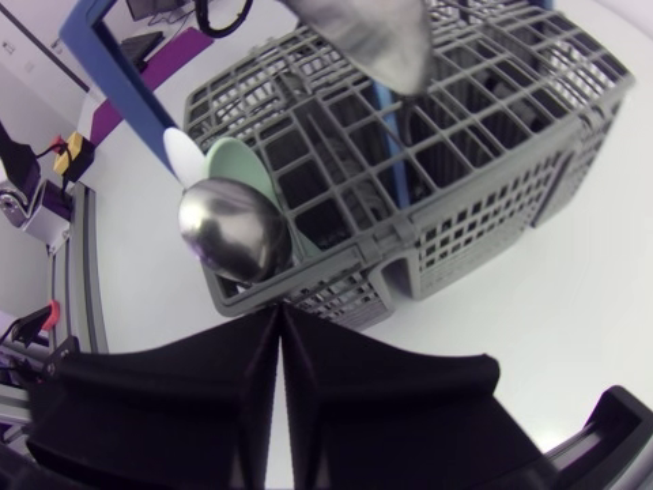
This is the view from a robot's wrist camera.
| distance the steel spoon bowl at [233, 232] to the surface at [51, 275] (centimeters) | 39.9 |
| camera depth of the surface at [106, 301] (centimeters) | 28.6 |
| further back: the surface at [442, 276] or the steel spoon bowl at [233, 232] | surface at [442, 276] |
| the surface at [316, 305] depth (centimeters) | 12.5 |
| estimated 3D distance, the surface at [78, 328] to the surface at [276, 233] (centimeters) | 28.6 |
